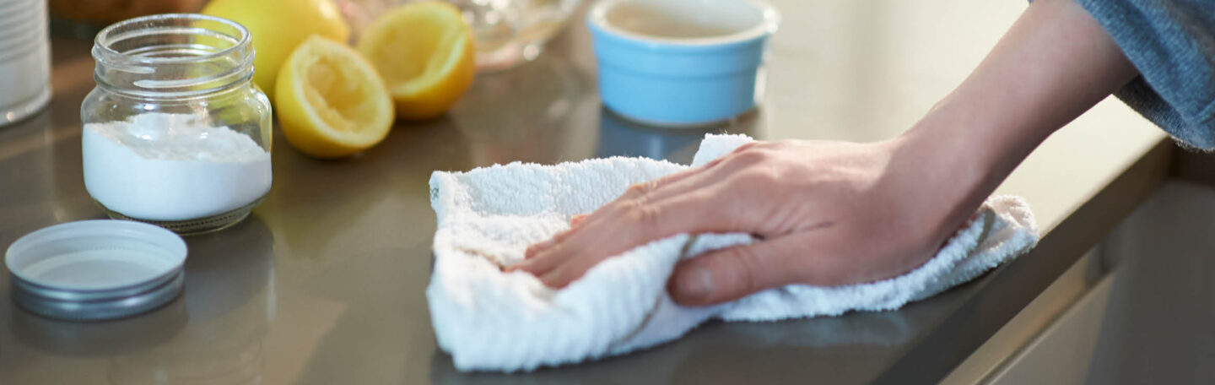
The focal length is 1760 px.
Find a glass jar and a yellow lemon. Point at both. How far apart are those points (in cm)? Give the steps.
Glass jar: pixel (175, 123), depth ~ 75.7 cm
Yellow lemon: pixel (331, 100), depth ~ 85.4 cm
Gap across the image ~ 5.4 cm
Depth gap = 85.4 - 75.7 = 9.7 cm
Distance = sqrt(gap across the image**2 + depth gap**2) = sqrt(5.4**2 + 9.7**2) = 11.1 cm
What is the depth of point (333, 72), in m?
0.85
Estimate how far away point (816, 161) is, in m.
0.72
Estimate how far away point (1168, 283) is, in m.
0.96
